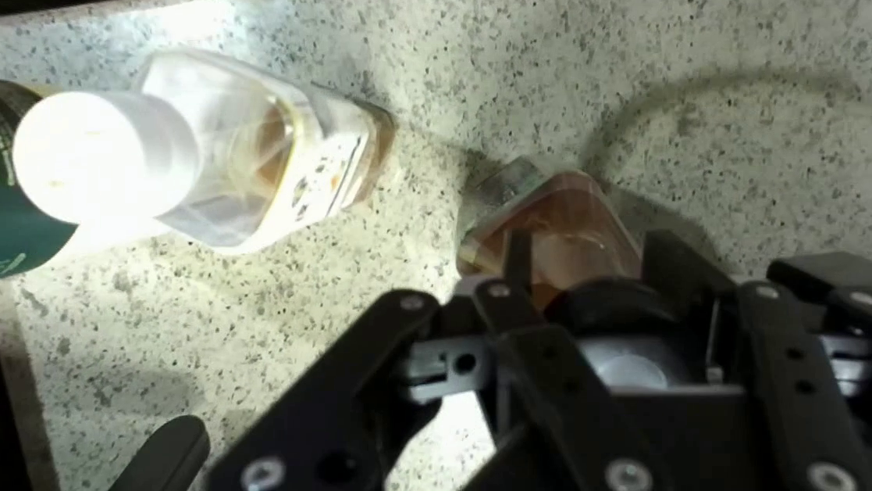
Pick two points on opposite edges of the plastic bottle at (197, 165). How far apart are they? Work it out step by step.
True size: about 5.7 cm
Edges: (184, 235), (219, 56)
Apparent size = sqrt((219 - 184)^2 + (235 - 56)^2) = 182 px
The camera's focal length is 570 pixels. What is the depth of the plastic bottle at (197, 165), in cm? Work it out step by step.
Distance = focal length * true size / apparent size = 570 * 5.7 / 182 = 17.9 cm
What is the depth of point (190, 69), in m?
0.171
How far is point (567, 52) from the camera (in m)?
0.336
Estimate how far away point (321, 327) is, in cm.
35.7
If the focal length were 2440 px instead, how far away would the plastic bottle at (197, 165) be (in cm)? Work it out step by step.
Distance = focal length * true size / apparent size = 2440 * 5.7 / 182 = 76.4 cm
